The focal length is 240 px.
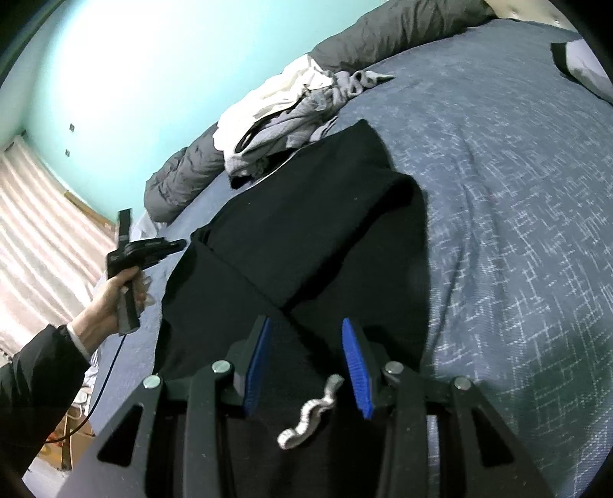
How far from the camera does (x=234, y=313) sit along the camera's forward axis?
233 millimetres

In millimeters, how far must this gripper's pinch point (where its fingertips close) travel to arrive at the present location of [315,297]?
64

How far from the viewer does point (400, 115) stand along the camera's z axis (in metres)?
0.277

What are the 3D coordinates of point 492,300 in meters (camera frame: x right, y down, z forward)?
(0.106, 0.021, 0.101)

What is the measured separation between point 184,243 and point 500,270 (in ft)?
1.581

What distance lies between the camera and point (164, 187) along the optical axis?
3.104 feet

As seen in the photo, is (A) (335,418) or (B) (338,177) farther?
(B) (338,177)

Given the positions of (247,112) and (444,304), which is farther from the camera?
(247,112)

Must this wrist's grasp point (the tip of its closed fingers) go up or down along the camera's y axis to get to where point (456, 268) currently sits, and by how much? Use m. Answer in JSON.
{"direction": "up", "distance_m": 0.033}

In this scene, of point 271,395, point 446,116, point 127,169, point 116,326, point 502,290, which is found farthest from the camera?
point 127,169

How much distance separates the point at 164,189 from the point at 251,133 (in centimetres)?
74.9

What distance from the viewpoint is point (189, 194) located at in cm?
91.7

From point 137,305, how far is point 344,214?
368 mm

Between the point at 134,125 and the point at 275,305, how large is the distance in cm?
158.2

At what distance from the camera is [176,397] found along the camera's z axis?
0.063 metres

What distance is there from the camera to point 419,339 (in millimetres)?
123

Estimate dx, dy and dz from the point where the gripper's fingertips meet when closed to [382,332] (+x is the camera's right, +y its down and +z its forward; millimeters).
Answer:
(47, 7, 9)

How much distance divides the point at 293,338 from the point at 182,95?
1.376 metres

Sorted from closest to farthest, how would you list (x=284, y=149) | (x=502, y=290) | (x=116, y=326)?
(x=502, y=290)
(x=116, y=326)
(x=284, y=149)

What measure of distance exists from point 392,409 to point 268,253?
0.214 meters

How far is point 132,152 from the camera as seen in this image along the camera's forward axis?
1.124 meters

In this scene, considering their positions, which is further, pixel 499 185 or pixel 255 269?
pixel 255 269

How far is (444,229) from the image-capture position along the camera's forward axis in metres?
0.152

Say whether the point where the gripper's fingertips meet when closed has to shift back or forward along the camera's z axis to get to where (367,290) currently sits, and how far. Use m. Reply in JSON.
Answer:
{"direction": "forward", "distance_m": 0.032}

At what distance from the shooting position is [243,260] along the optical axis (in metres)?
0.285

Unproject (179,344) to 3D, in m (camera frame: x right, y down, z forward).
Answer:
(-0.178, 0.114, 0.283)

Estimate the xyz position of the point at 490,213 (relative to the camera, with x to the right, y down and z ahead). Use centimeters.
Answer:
(13.0, -3.5, 12.6)
